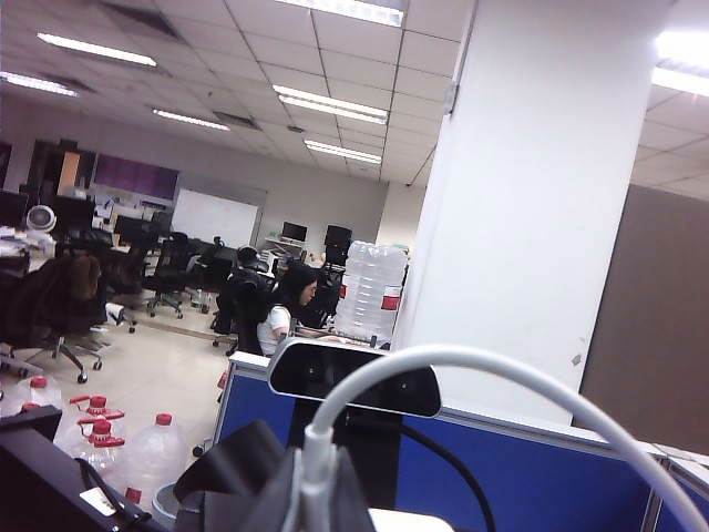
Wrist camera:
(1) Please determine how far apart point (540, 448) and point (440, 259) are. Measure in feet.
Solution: 3.7 feet
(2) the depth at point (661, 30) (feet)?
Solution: 5.3 feet
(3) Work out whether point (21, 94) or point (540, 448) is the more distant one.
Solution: point (21, 94)
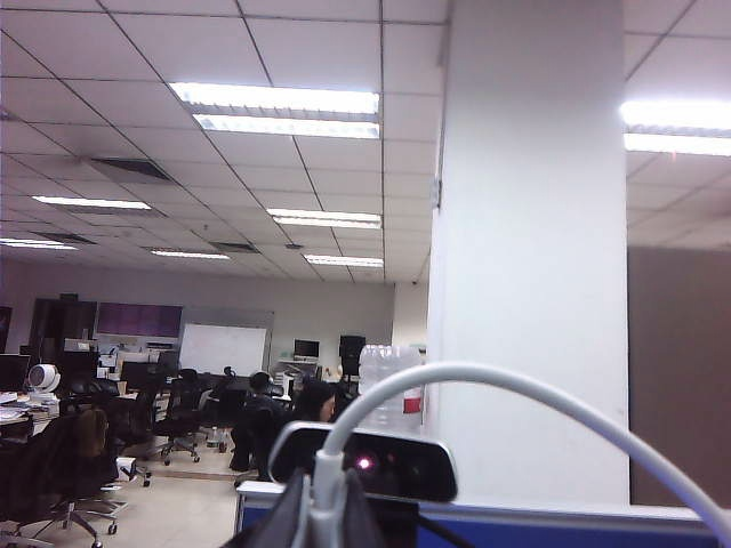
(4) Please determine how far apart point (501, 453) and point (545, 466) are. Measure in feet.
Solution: 0.4 feet
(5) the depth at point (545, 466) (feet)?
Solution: 5.3 feet
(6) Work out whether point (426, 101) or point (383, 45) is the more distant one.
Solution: point (426, 101)
